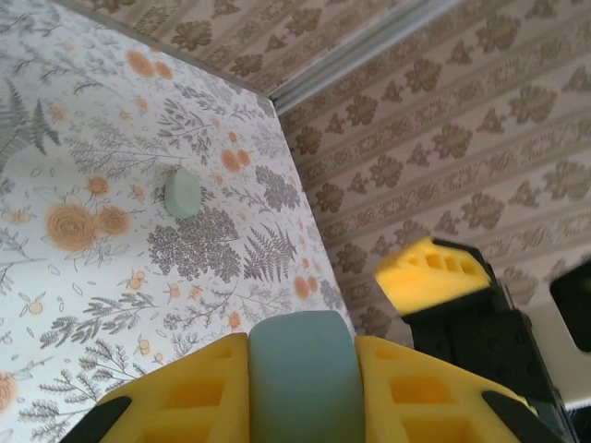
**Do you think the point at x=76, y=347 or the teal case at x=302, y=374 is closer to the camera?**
Looks like the teal case at x=302, y=374.

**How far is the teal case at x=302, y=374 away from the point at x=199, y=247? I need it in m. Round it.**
Approximately 0.40 meters.

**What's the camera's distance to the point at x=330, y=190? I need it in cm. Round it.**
Roughly 79 centimeters.

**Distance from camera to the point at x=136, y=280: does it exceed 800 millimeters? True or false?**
false

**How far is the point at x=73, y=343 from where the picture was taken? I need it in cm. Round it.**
It's 29 centimeters away.

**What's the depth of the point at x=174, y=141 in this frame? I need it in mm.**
Somewhere near 483 millimeters.

